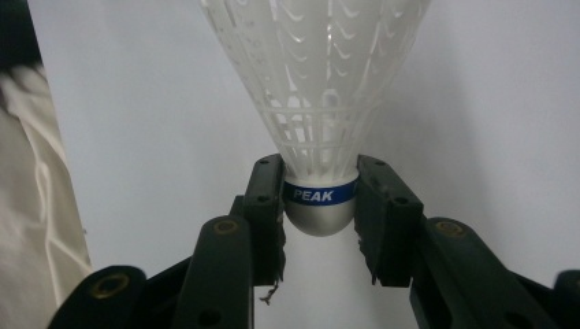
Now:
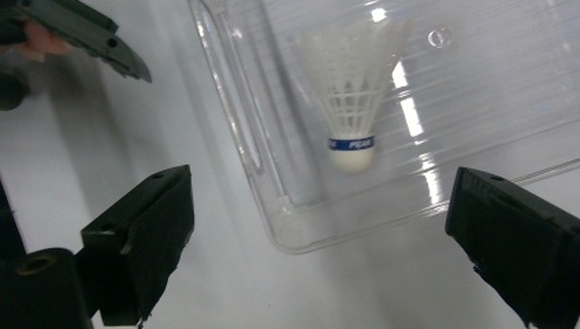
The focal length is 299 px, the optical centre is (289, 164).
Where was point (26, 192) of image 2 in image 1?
out of view
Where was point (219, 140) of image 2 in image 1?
out of view
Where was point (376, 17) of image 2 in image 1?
out of view
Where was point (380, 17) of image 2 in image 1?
out of view
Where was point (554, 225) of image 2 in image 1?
on the gripper
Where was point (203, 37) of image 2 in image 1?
out of view
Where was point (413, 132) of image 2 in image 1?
out of view
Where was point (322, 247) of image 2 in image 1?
out of view
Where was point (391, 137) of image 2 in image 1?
out of view
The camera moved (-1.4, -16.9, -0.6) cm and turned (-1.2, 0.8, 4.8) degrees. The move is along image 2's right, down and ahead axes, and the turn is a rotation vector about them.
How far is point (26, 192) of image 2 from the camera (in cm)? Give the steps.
Same point in image 1: out of view, so can't triangulate
Depth by eye ≈ 20.6 cm
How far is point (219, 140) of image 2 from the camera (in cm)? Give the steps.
Same point in image 1: out of view, so can't triangulate
Depth by eye ≈ 19.6 cm
